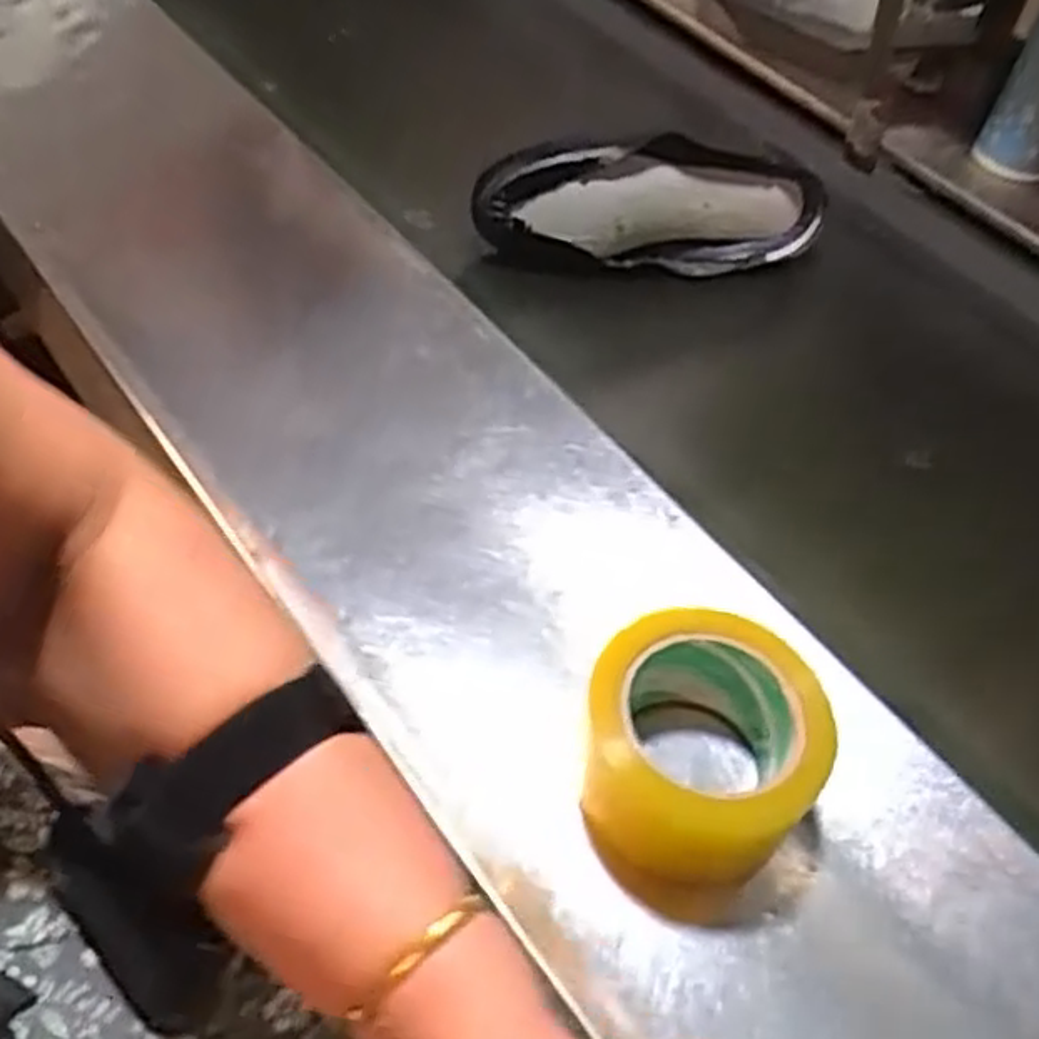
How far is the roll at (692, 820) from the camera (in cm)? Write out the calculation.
Edges: (704, 607), (704, 886)
True size: about 12.7 cm
Size in the image = 886 - 607 = 279 px
Focal length: about 1030 px
Depth = focal length * true size / size in the image = 1030 * 12.7 / 279 = 46.9 cm
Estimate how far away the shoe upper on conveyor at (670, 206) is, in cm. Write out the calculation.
Edges: (472, 188), (824, 217)
True size: about 26.9 cm
Size in the image = sqrt((824 - 472)^2 + (217 - 188)^2) = 353 px
Depth = focal length * true size / size in the image = 1030 * 26.9 / 353 = 78.5 cm
